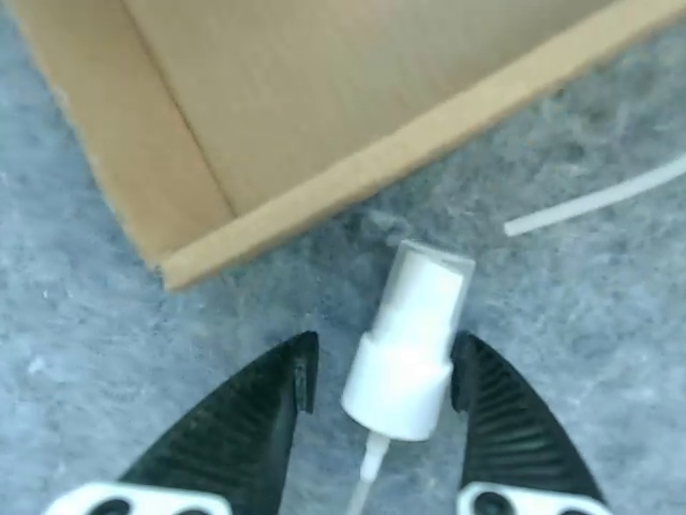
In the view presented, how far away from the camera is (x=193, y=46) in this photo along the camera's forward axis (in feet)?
0.396

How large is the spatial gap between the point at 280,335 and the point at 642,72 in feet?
0.334

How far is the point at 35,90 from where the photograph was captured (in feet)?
0.420

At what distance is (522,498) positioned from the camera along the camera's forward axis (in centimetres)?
7.7

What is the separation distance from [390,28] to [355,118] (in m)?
0.021

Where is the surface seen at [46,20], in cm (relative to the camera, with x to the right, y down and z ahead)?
(-6.3, -4.8, 9.8)

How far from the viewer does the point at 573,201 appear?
10.7 centimetres

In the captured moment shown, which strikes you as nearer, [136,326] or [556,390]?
[556,390]

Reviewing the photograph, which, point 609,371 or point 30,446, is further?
point 30,446

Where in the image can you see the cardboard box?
[450,128]

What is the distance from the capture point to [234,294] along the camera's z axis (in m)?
0.126

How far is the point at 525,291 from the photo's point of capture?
112mm

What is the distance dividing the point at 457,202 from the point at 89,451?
0.417 ft

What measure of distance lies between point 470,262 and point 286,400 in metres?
0.052

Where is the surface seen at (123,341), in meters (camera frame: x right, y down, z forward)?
(-0.064, 0.023, 0.135)

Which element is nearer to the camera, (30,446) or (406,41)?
(406,41)

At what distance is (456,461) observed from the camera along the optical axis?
0.395 feet

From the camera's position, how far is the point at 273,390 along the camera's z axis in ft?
0.338
